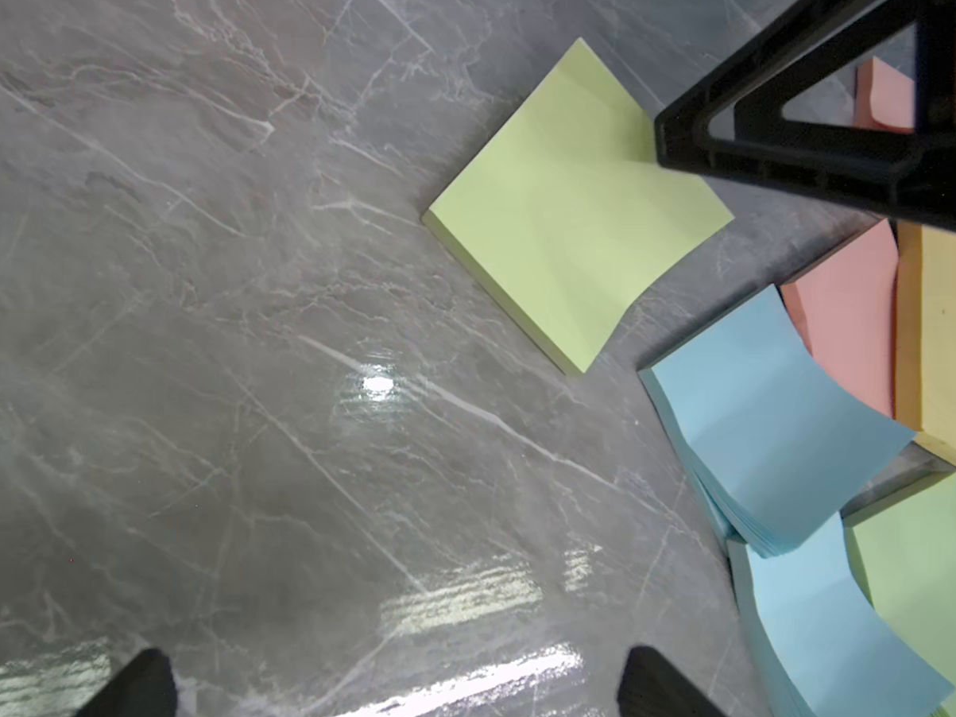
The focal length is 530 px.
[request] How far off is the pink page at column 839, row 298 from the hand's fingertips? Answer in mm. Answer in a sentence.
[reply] The gap from the gripper tips to the pink page at column 839, row 298 is around 249 mm.
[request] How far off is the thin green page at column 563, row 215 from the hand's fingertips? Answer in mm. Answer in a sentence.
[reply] The gap from the gripper tips to the thin green page at column 563, row 215 is around 155 mm.
